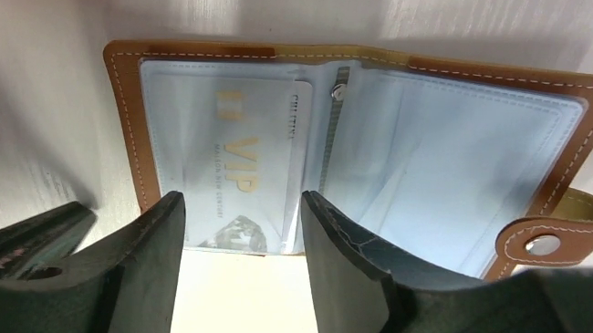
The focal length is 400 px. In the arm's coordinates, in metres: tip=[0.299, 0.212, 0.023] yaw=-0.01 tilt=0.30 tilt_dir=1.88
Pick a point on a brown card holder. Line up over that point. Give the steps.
Brown card holder: pixel (585, 218)
Where the gripper would land: (244, 183)
Error right in the picture ~ 0.115 m
Error up in the picture ~ 0.008 m (as if seen from straight overhead; perspective puts the point's pixel below the landing spot)
Picture right, in the arm's axes = (cos(yaw), sin(yaw)) = (cos(-0.01), sin(-0.01)) = (1.000, -0.010)
Picture up, in the arm's axes = (-sin(yaw), cos(yaw)) = (0.010, 1.000)
Move = error right * picture right + error up * picture up = 0.115 * (1.000, -0.010) + 0.008 * (0.010, 1.000) = (0.115, 0.007) m
Goal = tip + move = (0.299, 0.212) + (0.115, 0.007) = (0.414, 0.219) m
Distance to move = sqrt(0.115**2 + 0.007**2) = 0.115 m
Lined up to begin with (within 0.02 m)? 0.115 >= 0.02, so no
